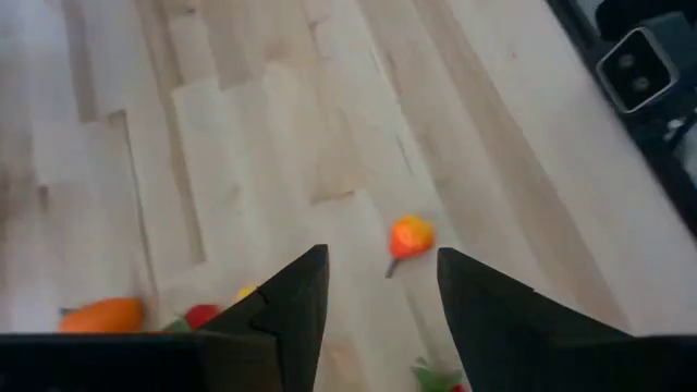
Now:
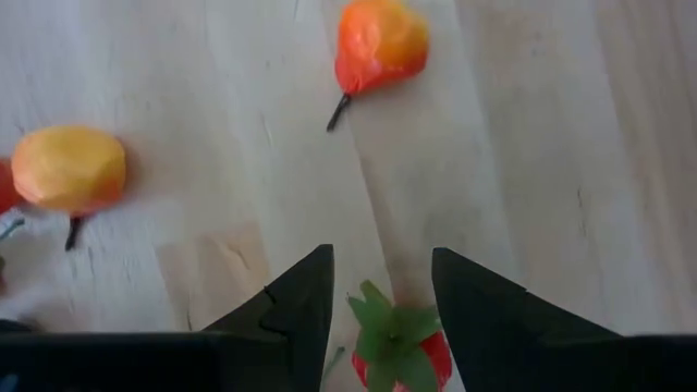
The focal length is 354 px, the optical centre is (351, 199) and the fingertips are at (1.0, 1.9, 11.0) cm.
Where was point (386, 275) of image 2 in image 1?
[428, 357]
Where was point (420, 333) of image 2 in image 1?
[451, 384]
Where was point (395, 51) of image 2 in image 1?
[419, 240]
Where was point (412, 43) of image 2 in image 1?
[426, 236]
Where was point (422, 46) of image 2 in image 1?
[430, 237]
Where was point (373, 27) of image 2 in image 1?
[407, 230]
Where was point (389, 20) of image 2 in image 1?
[414, 227]
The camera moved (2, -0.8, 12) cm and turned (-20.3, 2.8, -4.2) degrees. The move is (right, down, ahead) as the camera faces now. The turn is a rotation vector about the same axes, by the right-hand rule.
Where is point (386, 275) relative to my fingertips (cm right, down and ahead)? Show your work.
In image 1: (428, 357)
Lens distortion: small
Without the rotation = (428, 357) rotated by (20.3, -2.8, 4.2) degrees = (398, 226)
Parallax in y = 226 − 275 = -49 px
Pixels from centre = 226 − 199 = 27 px
Depth = (focal length × move down − pixels from centre × move ahead) / parallax = (354 × (-0.8) − 27 × 12) / (-49) = (-283.2 − 324) / (-49) = -607.2 / (-49) = 12.4 cm
Right of the camera = (x − centre x) × depth / focal length = (386 − 351) × 12.4 / 354 = 1.2 cm
Down from the camera = (y − centre y) × depth / focal length = (275 − 199) × 12.4 / 354 = 2.7 cm
From the fingertips = (right, down, depth) − fingertips = (1.2, 2.7, 12.4) − (1.0, 1.9, 11.0) = (0.2, 0.8, 1.4) cm
Is that point where the fingertips would close? maybe
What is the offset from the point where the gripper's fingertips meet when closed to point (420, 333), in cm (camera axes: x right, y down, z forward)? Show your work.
In image 1: (451, 384)
Lens distortion: small
Without the rotation = (451, 384) rotated by (20.3, -2.8, 4.2) degrees = (415, 248)
Parallax in y = 248 − 333 = -85 px
Pixels from centre = 248 − 199 = 49 px
Depth = (focal length × move down − pixels from centre × move ahead) / parallax = (354 × (-0.8) − 49 × 12) / (-85) = (-283.2 − 588) / (-85) = -871.2 / (-85) = 10.2 cm
Right of the camera = (x − centre x) × depth / focal length = (420 − 351) × 10.2 / 354 = 2.0 cm
Down from the camera = (y − centre y) × depth / focal length = (333 − 199) × 10.2 / 354 = 3.9 cm
From the fingertips = (right, down, depth) − fingertips = (2.0, 3.9, 10.2) − (1.0, 1.9, 11.0) = (1.0, 2.0, -0.8) cm
Is that point where the fingertips would close? maybe
